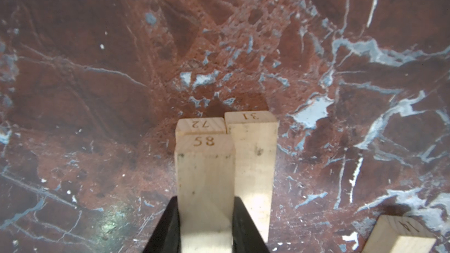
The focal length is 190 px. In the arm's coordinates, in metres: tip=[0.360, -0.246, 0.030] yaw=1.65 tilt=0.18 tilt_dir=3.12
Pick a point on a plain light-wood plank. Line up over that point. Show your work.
Plain light-wood plank: at (252, 126)
Spot straight below the gripper: (207, 210)
Offset right in the image ≈ 0.022 m
Offset up in the image ≈ 0.040 m
Image right, in the arm's axes = (cos(yaw), sin(yaw)) = (cos(1.65), sin(1.65)) = (-0.079, 0.997)
Image up, in the arm's axes = (-sin(yaw), cos(yaw)) = (-0.997, -0.079)
Move = offset right · image right + offset up · image up = 0.022 · (-0.079, 0.997) + 0.040 · (-0.997, -0.079) = (-0.042, 0.019) m
Target = tip + move = (0.360, -0.246) + (-0.042, 0.019) = (0.318, -0.227) m
Distance to move = √((-0.042)² + 0.019²) = 0.046 m
Lined up to begin with (within 0.02 m)? 0.046 ≥ 0.02, so no
